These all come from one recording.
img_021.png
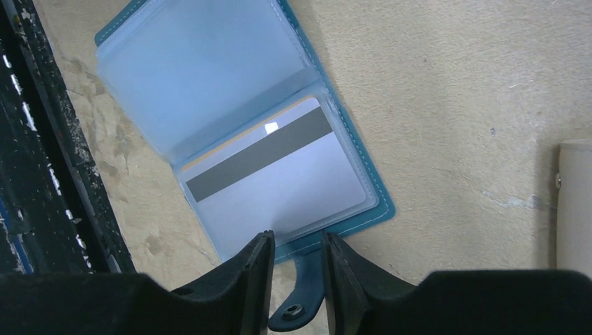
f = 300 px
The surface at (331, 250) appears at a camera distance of 0.108m.
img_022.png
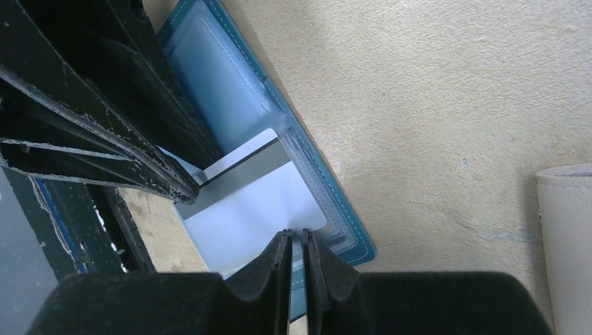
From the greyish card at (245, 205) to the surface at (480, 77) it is 0.122m.
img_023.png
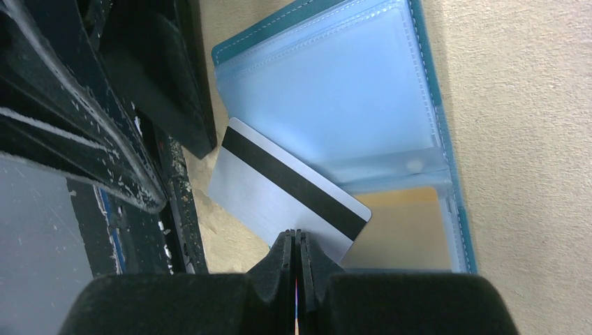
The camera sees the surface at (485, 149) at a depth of 0.115m.
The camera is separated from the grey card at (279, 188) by 0.155m.
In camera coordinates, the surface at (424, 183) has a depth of 0.123m.
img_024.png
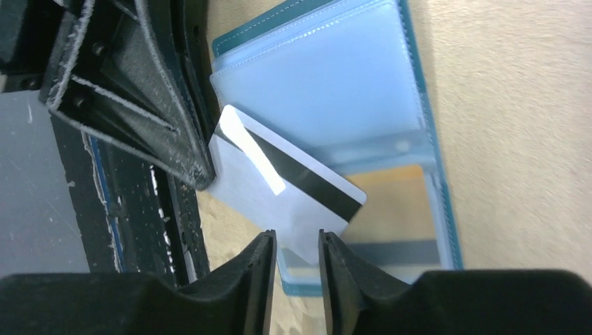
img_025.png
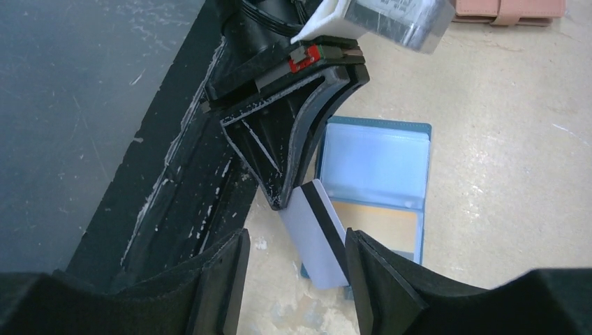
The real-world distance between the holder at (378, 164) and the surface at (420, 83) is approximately 0.105m.
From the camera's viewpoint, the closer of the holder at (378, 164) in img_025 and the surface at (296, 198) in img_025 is the surface at (296, 198) in img_025.
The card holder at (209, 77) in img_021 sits 0.137m from the camera.
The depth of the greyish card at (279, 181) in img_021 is 0.151m.
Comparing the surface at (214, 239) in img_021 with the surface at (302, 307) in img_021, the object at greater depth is the surface at (214, 239) in img_021.
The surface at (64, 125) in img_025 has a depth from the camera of 0.337m.
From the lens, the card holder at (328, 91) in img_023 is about 0.130m away.
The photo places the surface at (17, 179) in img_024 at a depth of 0.311m.
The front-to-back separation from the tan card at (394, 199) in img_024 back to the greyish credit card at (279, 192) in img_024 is 0.028m.
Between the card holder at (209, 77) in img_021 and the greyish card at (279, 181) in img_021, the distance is 0.059m.
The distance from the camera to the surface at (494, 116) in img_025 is 0.298m.
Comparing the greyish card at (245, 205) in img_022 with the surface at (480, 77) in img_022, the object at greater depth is the greyish card at (245, 205) in img_022.
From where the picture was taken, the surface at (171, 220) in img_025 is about 0.297m away.
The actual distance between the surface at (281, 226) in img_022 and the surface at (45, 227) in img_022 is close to 0.262m.
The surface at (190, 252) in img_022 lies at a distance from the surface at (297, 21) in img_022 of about 0.162m.
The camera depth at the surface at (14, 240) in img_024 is 0.348m.
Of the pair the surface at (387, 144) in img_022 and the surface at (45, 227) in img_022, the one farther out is the surface at (45, 227) in img_022.
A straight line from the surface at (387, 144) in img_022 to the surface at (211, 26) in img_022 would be 0.101m long.
